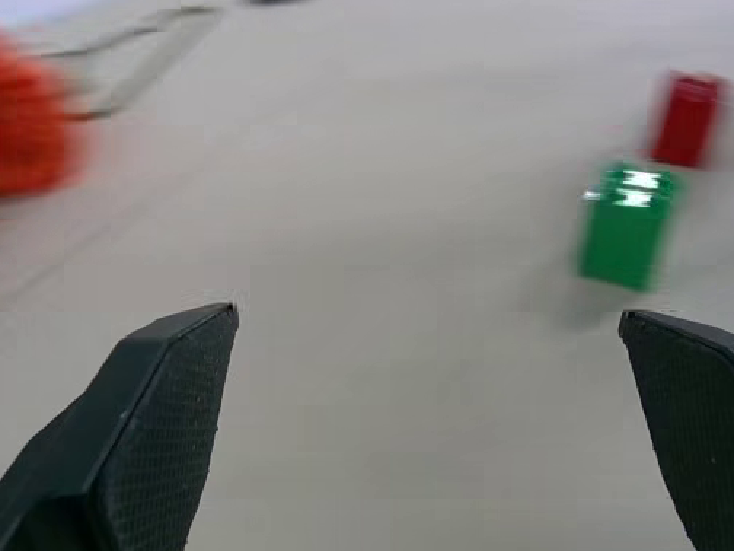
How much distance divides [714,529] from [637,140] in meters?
0.32

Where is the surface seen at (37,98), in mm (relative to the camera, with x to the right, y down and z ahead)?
(-192, -103, 340)

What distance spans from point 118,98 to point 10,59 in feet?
0.44

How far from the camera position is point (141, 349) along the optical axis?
0.07m

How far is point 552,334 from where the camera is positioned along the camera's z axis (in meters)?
0.22

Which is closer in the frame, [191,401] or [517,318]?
[191,401]

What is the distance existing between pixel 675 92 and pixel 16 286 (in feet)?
1.14

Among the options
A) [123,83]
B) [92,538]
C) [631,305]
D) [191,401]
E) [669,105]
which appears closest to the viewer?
[92,538]

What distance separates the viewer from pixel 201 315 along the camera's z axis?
0.09m

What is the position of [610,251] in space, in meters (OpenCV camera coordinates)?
(0.098, -0.010, 0.228)

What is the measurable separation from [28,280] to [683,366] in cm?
29.0

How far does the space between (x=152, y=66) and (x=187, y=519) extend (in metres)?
0.53

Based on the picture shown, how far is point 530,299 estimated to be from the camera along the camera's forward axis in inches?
9.23

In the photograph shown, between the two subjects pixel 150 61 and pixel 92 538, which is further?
pixel 150 61

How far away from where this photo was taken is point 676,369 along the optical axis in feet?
0.27

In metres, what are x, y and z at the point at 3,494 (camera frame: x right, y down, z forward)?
(-0.036, 0.022, 0.057)

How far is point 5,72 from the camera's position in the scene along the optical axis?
331mm

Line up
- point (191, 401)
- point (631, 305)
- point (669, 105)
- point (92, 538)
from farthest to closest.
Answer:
point (669, 105) → point (631, 305) → point (191, 401) → point (92, 538)

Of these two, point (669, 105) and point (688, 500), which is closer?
point (688, 500)

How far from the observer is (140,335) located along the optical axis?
0.256 ft

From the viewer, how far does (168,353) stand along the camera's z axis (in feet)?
0.24

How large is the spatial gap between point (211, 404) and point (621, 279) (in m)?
0.19

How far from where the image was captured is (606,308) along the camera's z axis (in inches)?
8.91
